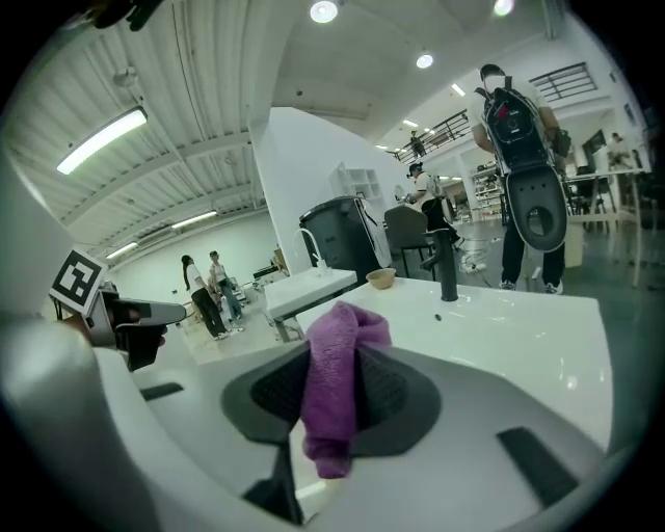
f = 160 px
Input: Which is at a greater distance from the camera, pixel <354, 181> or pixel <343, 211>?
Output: pixel <354, 181>
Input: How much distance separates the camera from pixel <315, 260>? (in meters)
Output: approximately 1.55 metres
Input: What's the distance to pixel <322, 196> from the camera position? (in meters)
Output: approximately 2.28 metres
